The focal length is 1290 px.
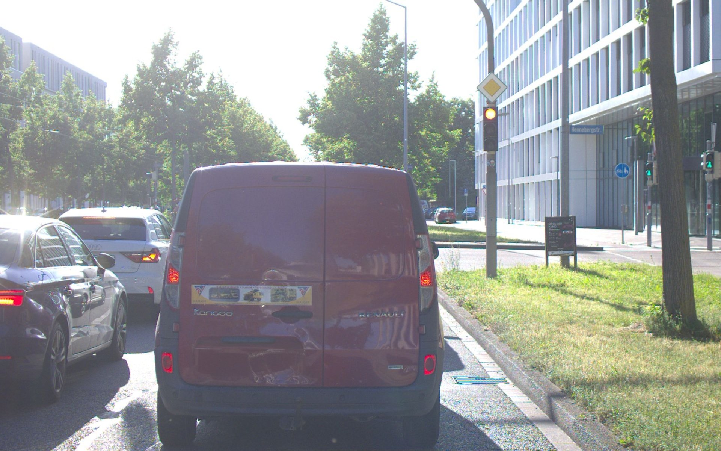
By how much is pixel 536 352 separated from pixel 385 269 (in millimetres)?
5018

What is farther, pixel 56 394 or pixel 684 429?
pixel 56 394

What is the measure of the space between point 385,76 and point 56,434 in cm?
5969

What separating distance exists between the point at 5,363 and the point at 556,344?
18.7 ft

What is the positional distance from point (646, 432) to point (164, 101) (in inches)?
2401

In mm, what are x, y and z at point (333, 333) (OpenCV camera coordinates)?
(-141, 638, 7331)

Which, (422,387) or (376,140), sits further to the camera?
(376,140)

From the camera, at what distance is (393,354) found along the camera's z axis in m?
7.48

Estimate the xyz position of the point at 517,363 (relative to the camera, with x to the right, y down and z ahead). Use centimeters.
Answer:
(148, 132, 1194)

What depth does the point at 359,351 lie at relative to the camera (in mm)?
7469

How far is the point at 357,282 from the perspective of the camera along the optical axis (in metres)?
7.46

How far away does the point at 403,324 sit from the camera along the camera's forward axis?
7.54 m

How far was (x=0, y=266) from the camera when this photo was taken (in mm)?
9227

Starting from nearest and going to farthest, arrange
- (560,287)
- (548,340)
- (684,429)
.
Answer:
(684,429), (548,340), (560,287)

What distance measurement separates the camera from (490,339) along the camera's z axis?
1416 centimetres

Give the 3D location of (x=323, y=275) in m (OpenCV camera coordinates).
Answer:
(-0.20, 0.31, 7.48)

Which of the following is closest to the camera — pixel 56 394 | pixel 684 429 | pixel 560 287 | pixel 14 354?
pixel 684 429

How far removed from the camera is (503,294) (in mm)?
19248

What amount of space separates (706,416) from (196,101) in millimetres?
61569

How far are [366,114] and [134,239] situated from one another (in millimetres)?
50423

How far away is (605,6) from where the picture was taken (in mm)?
72891

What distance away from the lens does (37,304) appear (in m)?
9.26

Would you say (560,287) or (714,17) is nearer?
(560,287)
